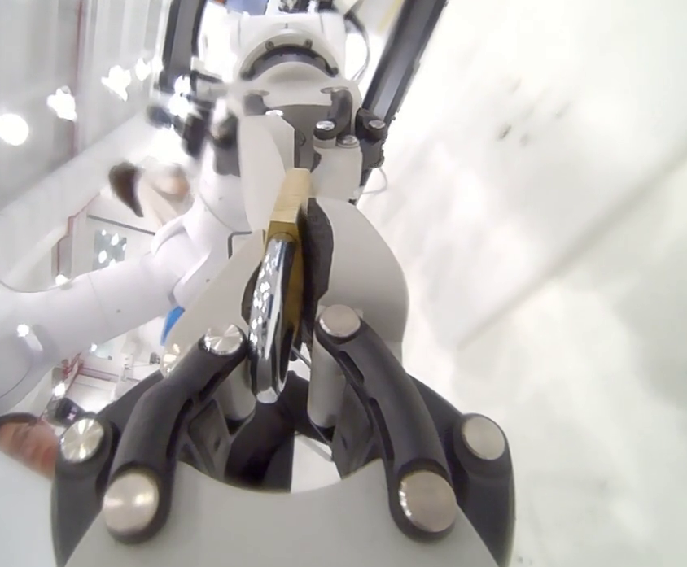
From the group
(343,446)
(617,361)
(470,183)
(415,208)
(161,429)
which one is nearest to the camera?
(161,429)

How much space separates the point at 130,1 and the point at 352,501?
602.3cm

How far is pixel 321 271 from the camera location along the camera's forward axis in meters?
0.11

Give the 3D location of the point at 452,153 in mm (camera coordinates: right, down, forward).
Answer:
(95, -114, 347)

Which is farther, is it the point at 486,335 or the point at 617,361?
the point at 486,335

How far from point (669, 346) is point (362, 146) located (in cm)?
14.8

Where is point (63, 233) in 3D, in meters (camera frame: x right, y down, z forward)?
(-3.605, -0.616, 4.544)

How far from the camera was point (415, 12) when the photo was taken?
1.21 metres

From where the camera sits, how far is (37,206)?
4.21 m

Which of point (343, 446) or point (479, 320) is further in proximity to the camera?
point (479, 320)

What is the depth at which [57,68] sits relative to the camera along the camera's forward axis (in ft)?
12.71

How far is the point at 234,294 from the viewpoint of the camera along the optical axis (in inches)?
3.94

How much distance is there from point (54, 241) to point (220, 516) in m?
5.73

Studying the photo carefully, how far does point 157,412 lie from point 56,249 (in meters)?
5.95

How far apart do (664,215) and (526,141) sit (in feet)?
0.36

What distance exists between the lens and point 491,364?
0.812 feet

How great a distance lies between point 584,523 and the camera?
0.570 ft

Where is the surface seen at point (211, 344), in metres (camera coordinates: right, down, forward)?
(-0.029, 0.014, 0.085)

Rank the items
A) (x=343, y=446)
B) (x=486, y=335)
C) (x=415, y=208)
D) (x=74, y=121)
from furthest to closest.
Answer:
(x=74, y=121), (x=415, y=208), (x=486, y=335), (x=343, y=446)

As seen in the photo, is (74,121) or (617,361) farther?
(74,121)

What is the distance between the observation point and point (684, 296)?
156 mm

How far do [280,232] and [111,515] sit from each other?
0.240ft

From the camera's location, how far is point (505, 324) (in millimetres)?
244
